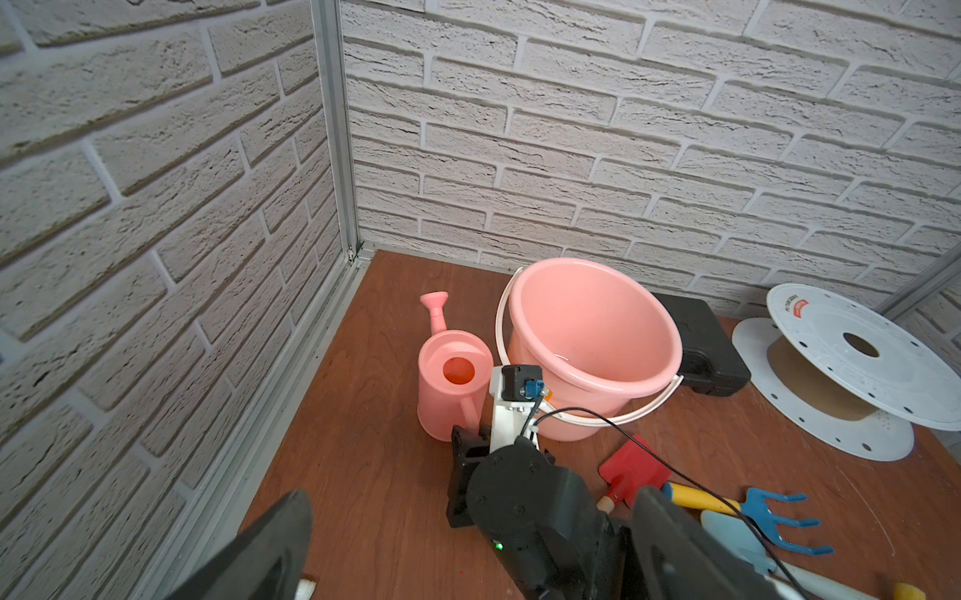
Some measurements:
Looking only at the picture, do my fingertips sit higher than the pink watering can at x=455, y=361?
no
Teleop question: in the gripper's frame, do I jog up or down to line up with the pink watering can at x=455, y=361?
down
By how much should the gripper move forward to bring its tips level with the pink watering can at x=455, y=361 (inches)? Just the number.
12.2
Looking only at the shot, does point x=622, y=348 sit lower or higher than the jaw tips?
higher
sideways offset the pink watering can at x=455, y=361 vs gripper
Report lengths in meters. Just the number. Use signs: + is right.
-0.023
